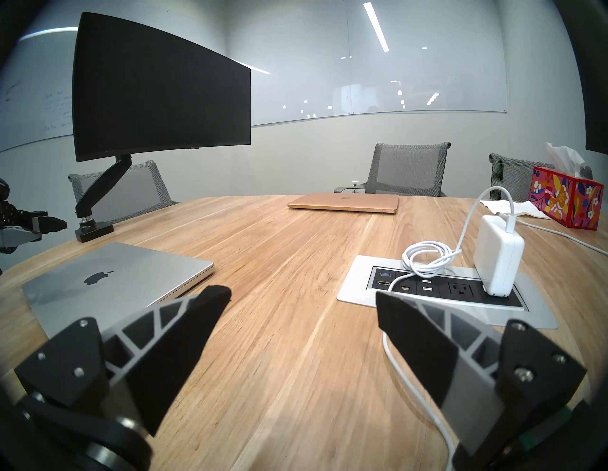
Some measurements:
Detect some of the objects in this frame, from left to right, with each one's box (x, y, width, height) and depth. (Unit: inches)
- silver laptop: [22, 242, 192, 96]; 11.6 in
- gray mesh chair: [68, 160, 109, 64]; 43.6 in
- black monitor: [72, 12, 179, 230]; 20.5 in
- whiteboard: [227, 0, 280, 125]; 82.1 in
- rose gold laptop: [288, 193, 111, 20]; 24.4 in
- gray mesh chair: [334, 142, 117, 54]; 46.2 in
- table power outlet panel: [368, 266, 155, 42]; 9.9 in
- white charging cable: [393, 186, 123, 97]; 11.1 in
- white power adapter: [474, 215, 50, 82]; 8.6 in
- white paper napkin: [480, 200, 71, 19]; 20.7 in
- gray mesh chair: [489, 153, 66, 48]; 25.1 in

